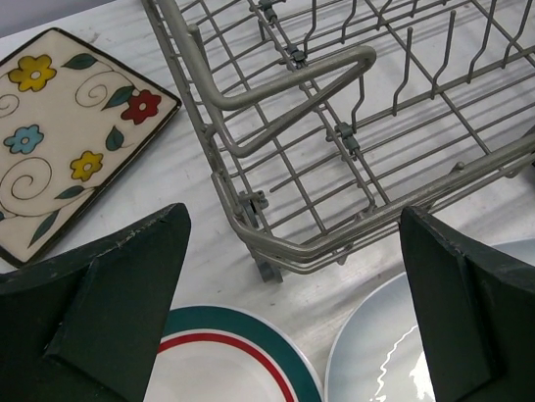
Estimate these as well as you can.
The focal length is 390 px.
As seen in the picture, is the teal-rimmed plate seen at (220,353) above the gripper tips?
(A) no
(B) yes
(A)
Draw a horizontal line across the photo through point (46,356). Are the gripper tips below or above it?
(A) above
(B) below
(A)
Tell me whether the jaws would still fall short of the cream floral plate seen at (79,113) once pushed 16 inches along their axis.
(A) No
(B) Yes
(A)
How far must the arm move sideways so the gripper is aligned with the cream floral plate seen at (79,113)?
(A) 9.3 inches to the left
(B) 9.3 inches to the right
(A)
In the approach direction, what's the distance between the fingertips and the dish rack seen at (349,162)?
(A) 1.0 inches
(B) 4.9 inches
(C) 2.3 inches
(B)
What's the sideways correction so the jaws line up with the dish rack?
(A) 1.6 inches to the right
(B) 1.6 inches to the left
(A)
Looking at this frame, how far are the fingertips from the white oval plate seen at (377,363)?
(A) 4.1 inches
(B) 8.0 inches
(B)
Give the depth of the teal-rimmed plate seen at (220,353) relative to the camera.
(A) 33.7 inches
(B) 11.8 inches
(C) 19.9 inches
(B)
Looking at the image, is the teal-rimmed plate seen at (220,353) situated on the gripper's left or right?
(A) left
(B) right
(A)
